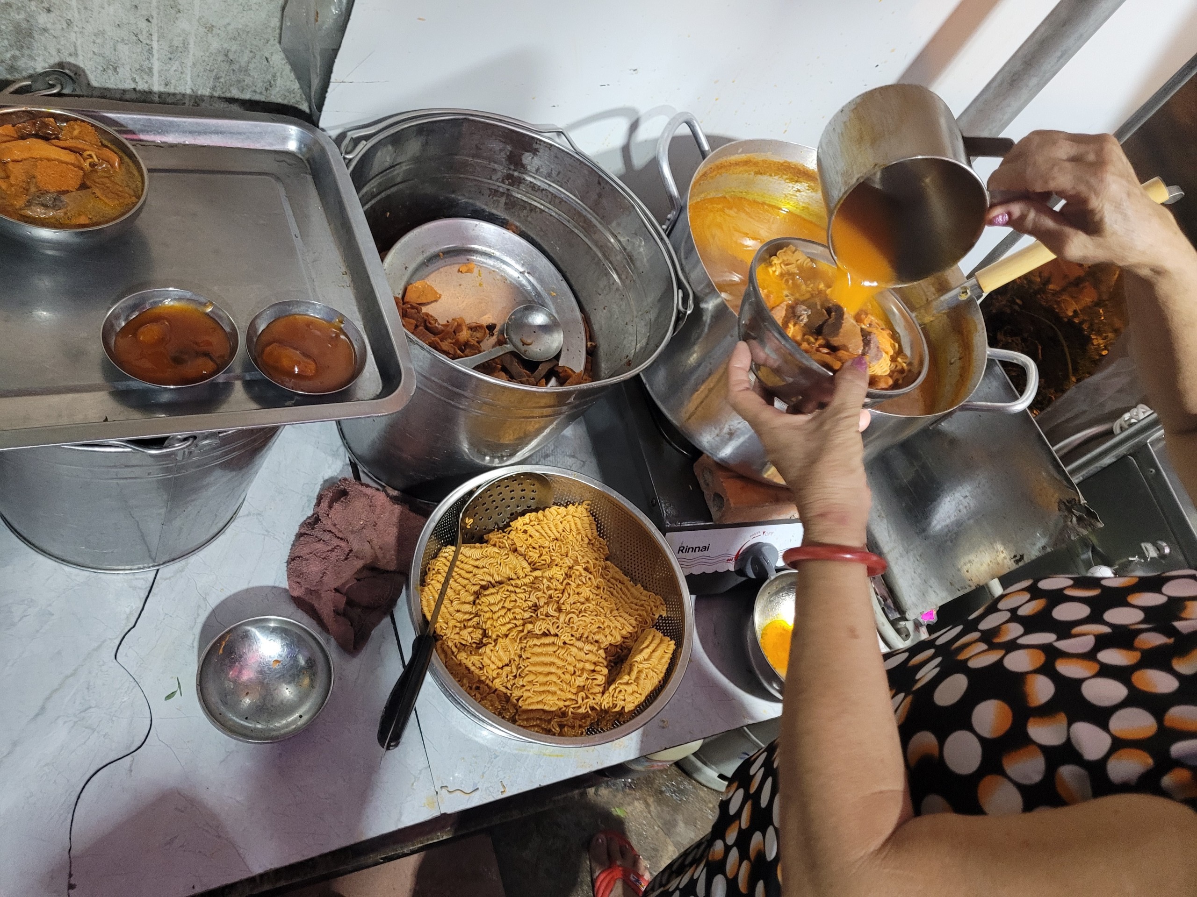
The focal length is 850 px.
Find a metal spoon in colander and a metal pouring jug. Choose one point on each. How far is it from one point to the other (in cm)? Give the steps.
Metal spoon in colander: at (474, 528), depth ≈ 80.8 cm
Metal pouring jug: at (901, 184), depth ≈ 70.6 cm
Difference across the image ≈ 47.5 cm
Depth difference = 80.8 − 70.6 = 10.2 cm
Distance = √(difference across the image² + depth difference²) = √(47.5² + 10.2²) = 48.6 cm
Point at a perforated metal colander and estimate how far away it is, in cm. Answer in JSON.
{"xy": [624, 553], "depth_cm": 84.8}
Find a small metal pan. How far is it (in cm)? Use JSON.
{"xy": [765, 615], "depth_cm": 90.0}
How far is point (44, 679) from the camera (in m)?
0.67
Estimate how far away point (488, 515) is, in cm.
81.2
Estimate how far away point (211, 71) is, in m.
0.73
